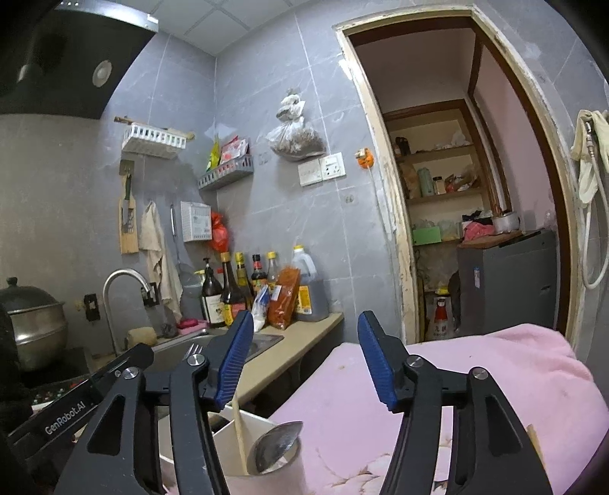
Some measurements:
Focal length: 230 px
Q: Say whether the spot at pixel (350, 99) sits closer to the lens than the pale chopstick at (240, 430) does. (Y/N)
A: N.
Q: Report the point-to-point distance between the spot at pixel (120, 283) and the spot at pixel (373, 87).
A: 226.6 cm.
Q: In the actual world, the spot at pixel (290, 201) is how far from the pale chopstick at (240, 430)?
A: 79.5 cm.
